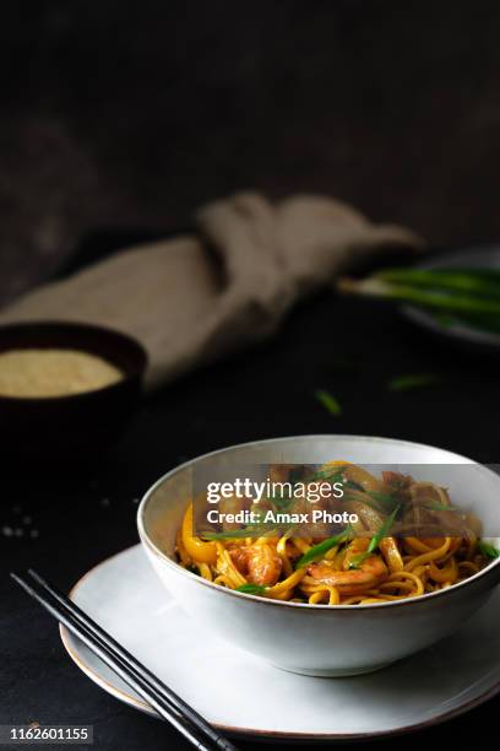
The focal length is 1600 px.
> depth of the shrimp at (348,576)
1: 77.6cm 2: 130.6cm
1
